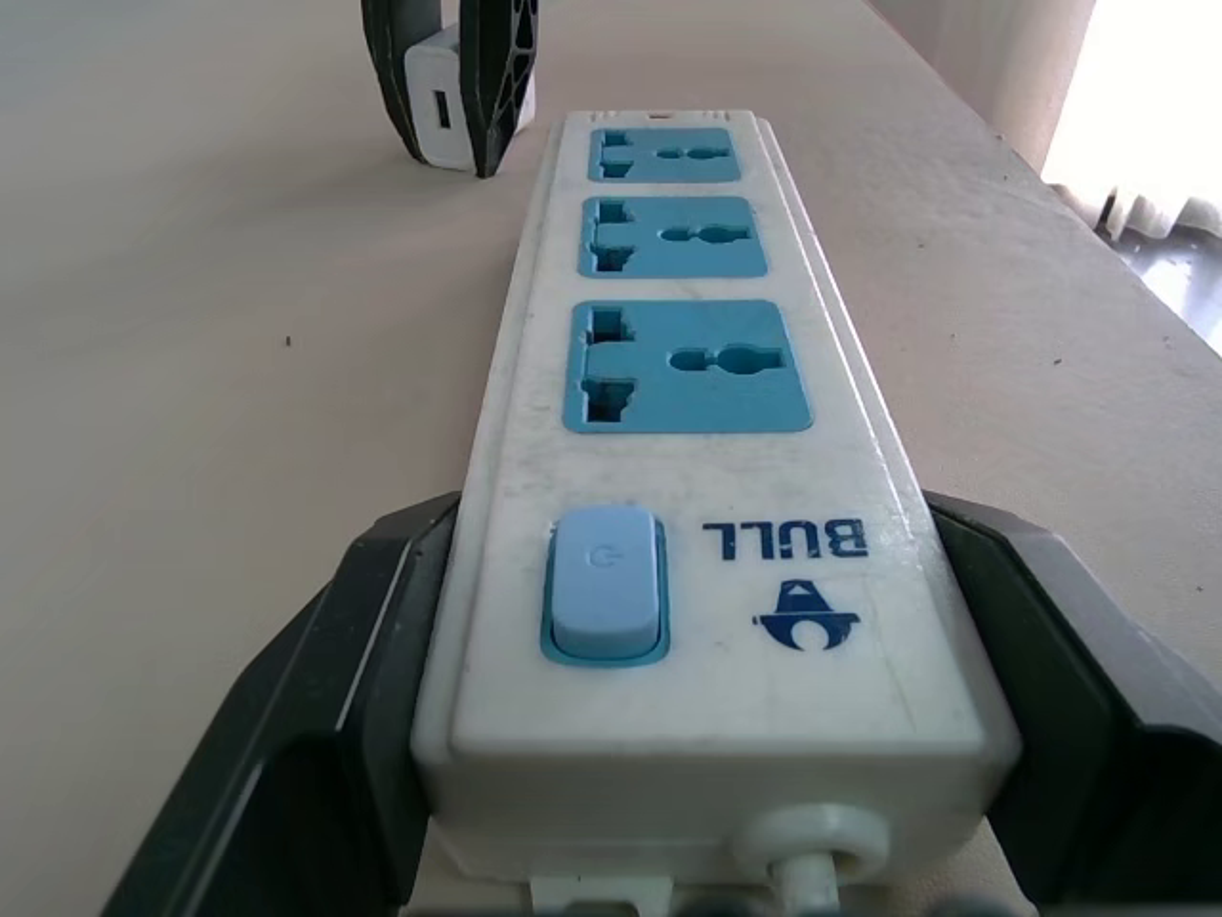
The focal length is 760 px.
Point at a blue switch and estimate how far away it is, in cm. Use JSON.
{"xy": [602, 579], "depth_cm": 7.5}
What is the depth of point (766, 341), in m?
0.110
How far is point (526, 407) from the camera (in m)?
0.101
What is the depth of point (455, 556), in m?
0.082
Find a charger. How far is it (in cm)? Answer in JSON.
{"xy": [440, 121], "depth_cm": 23.8}
